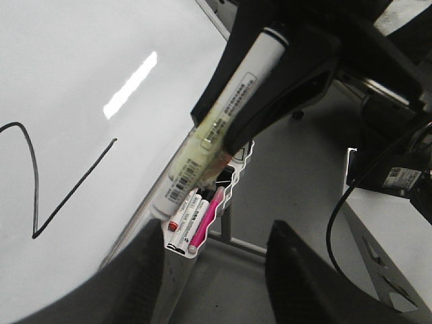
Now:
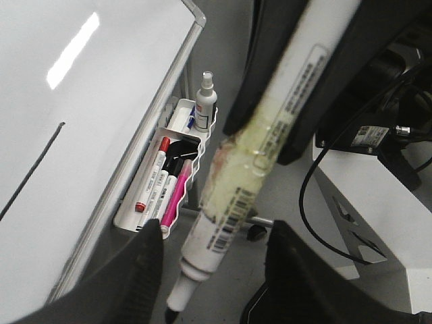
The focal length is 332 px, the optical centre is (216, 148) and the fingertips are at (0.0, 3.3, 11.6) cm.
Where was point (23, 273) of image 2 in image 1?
[67, 263]
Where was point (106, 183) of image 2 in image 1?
[145, 195]
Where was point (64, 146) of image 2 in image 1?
[114, 157]
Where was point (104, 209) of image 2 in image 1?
[140, 219]
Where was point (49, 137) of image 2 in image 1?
[103, 149]
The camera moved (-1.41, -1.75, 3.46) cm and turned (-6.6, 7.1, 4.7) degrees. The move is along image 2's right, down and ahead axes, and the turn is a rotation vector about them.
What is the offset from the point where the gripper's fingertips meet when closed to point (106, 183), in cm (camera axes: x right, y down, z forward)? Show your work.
Match in image 1: (145, 195)
Lens distortion: small
Without the rotation = (145, 195) rotated by (6.6, -7.1, -4.7) degrees = (104, 165)
Parallax in y = 165 - 183 = -18 px
Pixels from centre = 165 - 148 = 17 px
Depth = (focal length * move down - pixels from centre * move ahead) / parallax = (332 * (-1.75) - 17 * 3.46) / (-18) = (-581 - 58.82) / (-18) = -639.82 / (-18) = 35.5 cm
Right of the camera = (x - centre x) * depth / focal length = (106 - 216) * 35.5 / 332 = -11.8 cm
Down from the camera = (y - centre y) * depth / focal length = (183 - 148) * 35.5 / 332 = 3.7 cm
From the fingertips = (right, down, depth) - fingertips = (-11.8, 3.7, 35.5) - (0.0, 3.3, 11.6) = (-11.8, 0.4, 23.9) cm
Is that point where the fingertips would close? no
